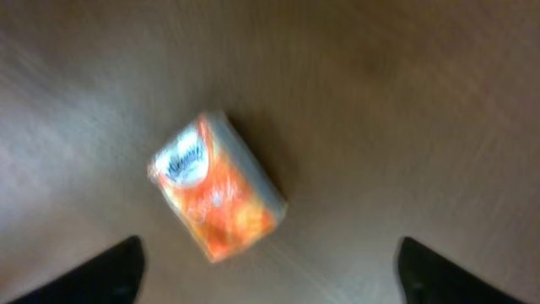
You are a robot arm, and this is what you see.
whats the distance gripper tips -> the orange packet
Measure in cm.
6.7 cm
